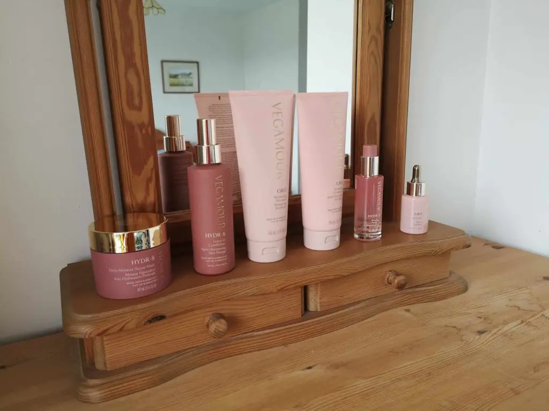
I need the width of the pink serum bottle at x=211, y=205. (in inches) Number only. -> 1.8
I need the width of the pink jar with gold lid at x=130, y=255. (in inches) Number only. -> 3.3
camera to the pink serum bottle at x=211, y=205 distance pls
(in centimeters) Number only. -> 63.8
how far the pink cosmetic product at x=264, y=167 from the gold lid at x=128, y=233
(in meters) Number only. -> 0.174
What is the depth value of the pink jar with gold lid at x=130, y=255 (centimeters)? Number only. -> 59.8
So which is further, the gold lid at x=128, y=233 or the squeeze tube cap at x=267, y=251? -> squeeze tube cap
